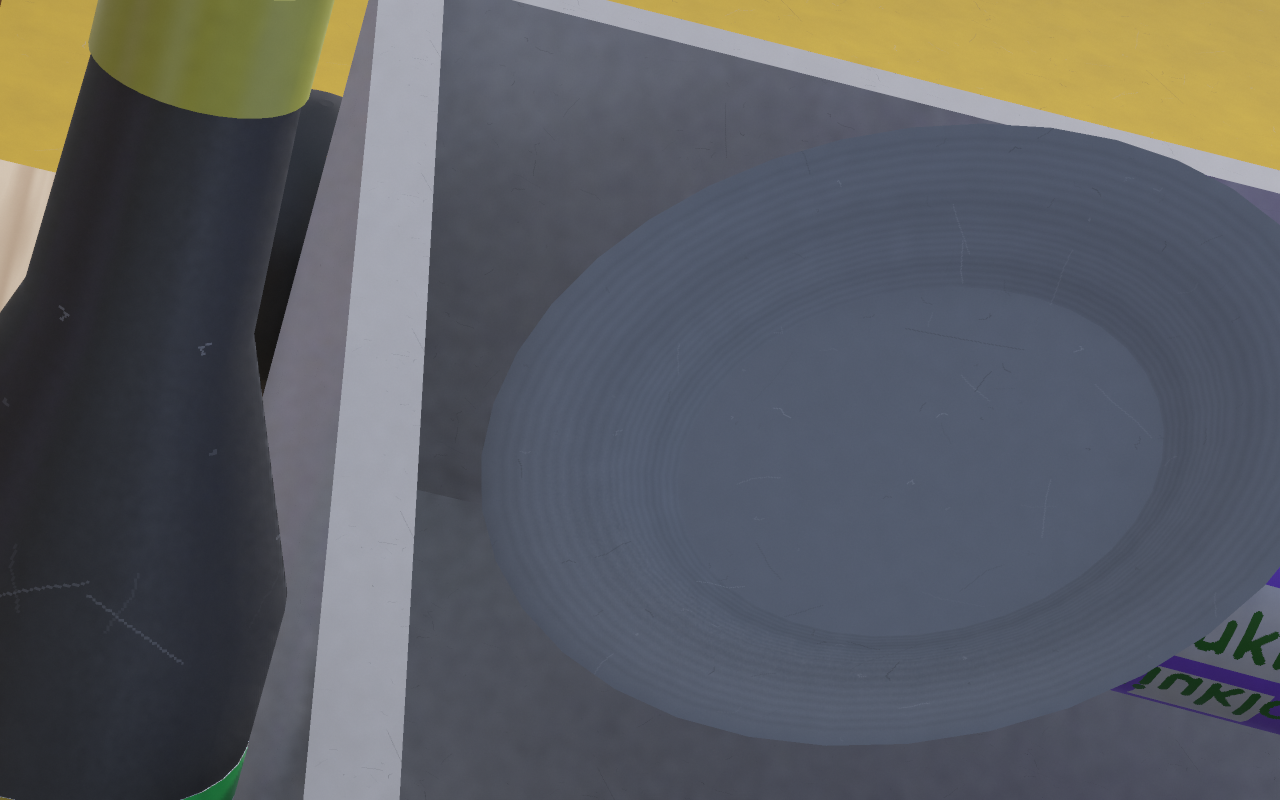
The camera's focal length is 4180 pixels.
Operator: please estimate depth for pixel (x=644, y=341)
Robot: 80.9 cm
Operator: Find the real distance, not the image one, between pixel (x=158, y=262) and the plate at pixel (x=900, y=436).
Robot: 26.3 cm
Operator: Pixel (x=951, y=385) to pixel (x=345, y=49), how far?
Robot: 269.9 cm
Operator: What's nearer the camera in this picture, pixel (x=158, y=262) or the plate at pixel (x=900, y=436)?
Robot: pixel (x=158, y=262)
Operator: In this picture, how far from the camera is pixel (x=903, y=252)?
Robot: 81.8 cm
Operator: Report the depth value at pixel (x=345, y=49).
Robot: 346.0 cm
